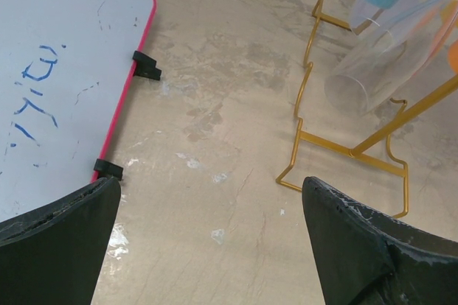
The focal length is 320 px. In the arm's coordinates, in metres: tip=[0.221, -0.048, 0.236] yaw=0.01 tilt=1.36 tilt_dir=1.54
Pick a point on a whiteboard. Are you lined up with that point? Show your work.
Whiteboard: pixel (29, 19)
Where the gripper would land, going straight down: (178, 257)
Gap right in the image ≈ -0.161 m
Gap up in the image ≈ 0.184 m
Image right, in the arm's axes = (cos(yaw), sin(yaw)) = (cos(0.01), sin(0.01)) = (1.000, 0.010)
Image up, in the arm's axes = (-sin(yaw), cos(yaw)) = (-0.010, 1.000)
Move = gap right × image right + gap up × image up = -0.161 × (1.000, 0.010) + 0.184 × (-0.010, 1.000) = (-0.163, 0.182) m
Target = tip + move = (0.221, -0.048) + (-0.163, 0.182) = (0.058, 0.134) m
Length of the move = √((-0.163)² + 0.182²) = 0.244 m
Lined up (within 0.02 m)? 0.244 ≥ 0.02, so no
